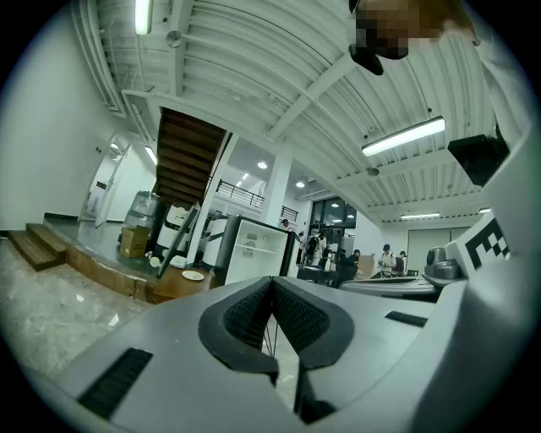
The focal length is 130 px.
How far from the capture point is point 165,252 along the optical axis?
7.083 ft

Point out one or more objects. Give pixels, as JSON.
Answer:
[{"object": "plate", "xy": [193, 275]}]

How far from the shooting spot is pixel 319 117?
1925mm

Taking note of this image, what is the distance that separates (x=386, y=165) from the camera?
233.7 centimetres

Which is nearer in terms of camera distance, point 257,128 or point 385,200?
point 257,128

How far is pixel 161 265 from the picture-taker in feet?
5.046

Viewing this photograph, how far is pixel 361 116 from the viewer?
160.1cm

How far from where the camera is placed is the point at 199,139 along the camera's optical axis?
2.523 meters

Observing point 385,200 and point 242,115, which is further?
point 385,200

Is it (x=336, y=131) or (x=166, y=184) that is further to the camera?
(x=166, y=184)

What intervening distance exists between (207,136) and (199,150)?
1.328 ft

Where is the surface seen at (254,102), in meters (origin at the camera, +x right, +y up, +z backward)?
(-0.312, 2.062, -1.880)

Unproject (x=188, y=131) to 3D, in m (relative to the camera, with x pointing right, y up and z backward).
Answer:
(-1.958, 1.982, -2.383)

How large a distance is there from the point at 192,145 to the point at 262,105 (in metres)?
2.000

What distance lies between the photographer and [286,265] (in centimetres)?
110.5

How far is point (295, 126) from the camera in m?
2.269

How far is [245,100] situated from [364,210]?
220.25 inches

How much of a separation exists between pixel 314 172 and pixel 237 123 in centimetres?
216.4
